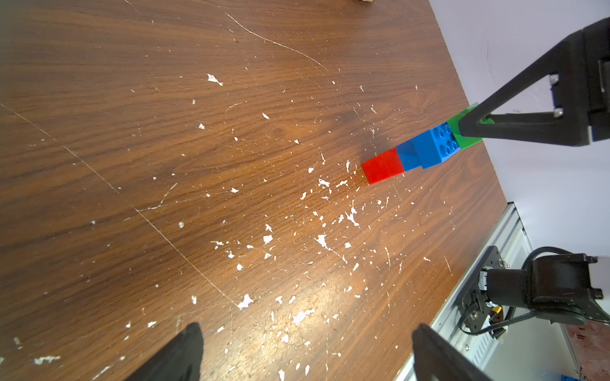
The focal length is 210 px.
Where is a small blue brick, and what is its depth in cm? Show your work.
Position in the image: (437, 144)
Edges: (428, 130), (443, 161)
Apparent size = sqrt((443 - 428)**2 + (161 - 130)**2) = 34 px
True size ~ 3.2 cm
Depth = focal length * true size / apparent size = 210 * 3.2 / 34 = 19.8 cm
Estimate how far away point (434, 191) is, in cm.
40.7
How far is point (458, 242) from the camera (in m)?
0.417
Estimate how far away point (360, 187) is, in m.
0.307
